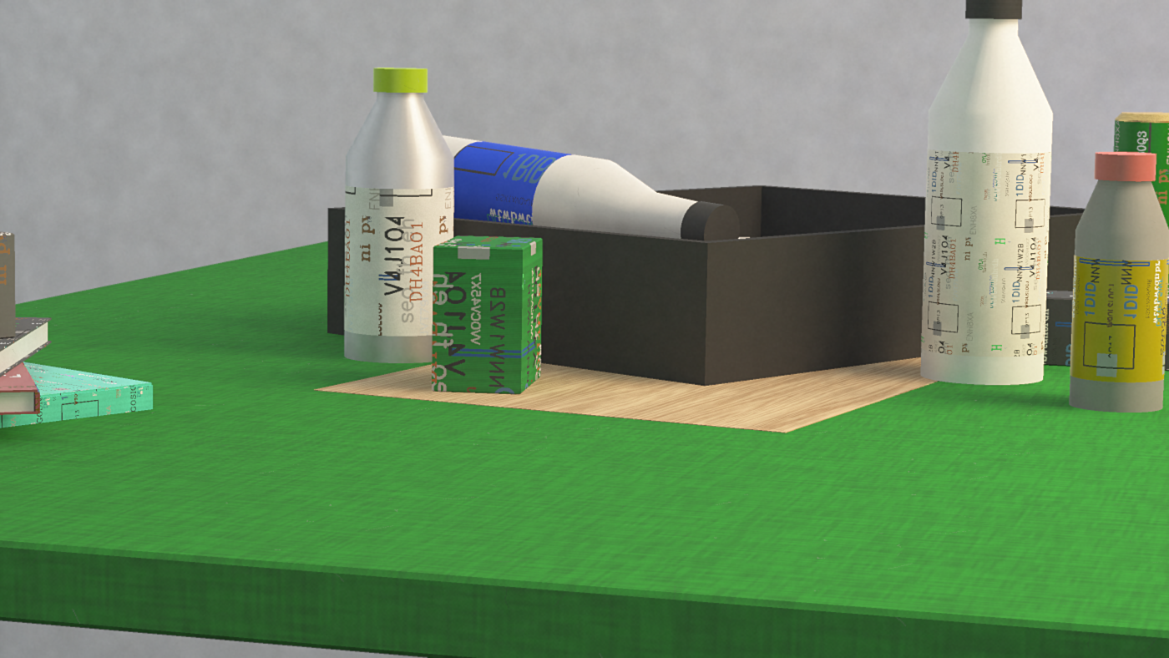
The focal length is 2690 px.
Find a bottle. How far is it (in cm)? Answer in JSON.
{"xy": [987, 210], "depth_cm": 141.8}
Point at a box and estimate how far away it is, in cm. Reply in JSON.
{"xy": [487, 314], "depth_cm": 136.0}
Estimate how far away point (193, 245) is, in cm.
436.8
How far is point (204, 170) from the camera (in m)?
4.346
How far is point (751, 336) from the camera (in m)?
1.429
